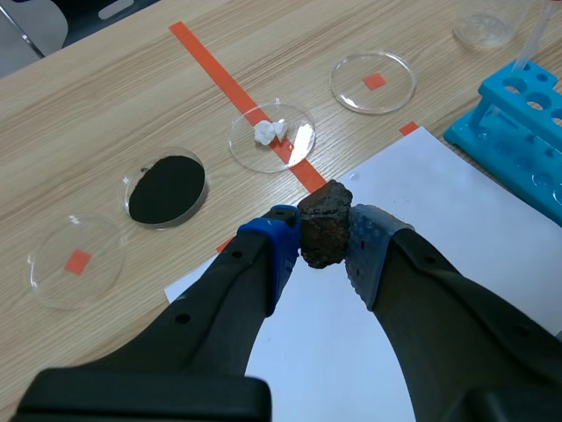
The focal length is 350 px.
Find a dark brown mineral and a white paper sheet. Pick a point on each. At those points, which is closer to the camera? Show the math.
Dark brown mineral: pixel (325, 210), depth ≈ 14.5 cm
White paper sheet: pixel (322, 353), depth ≈ 26.9 cm
Depths: 14.5 < 26.9
Closer: dark brown mineral
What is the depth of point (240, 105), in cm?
38.9
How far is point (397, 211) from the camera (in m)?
0.313
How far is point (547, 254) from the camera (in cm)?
28.2
